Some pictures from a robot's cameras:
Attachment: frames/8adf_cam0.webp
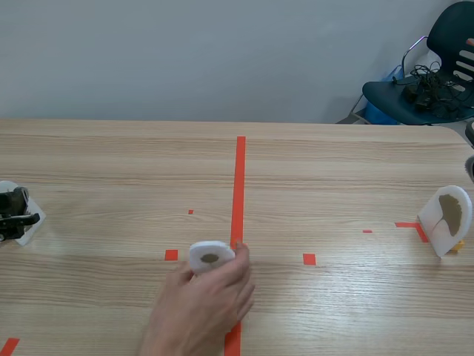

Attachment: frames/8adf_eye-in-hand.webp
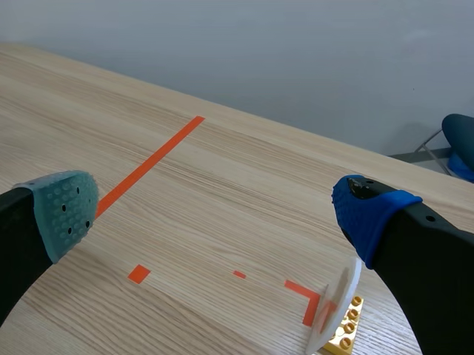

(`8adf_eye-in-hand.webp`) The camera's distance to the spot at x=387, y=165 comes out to 512 mm.
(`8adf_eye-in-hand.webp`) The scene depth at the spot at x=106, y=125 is 551 mm.
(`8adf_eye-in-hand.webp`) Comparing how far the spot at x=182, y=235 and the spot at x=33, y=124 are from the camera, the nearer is the spot at x=182, y=235.
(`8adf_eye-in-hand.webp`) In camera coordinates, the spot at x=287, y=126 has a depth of 581 mm.
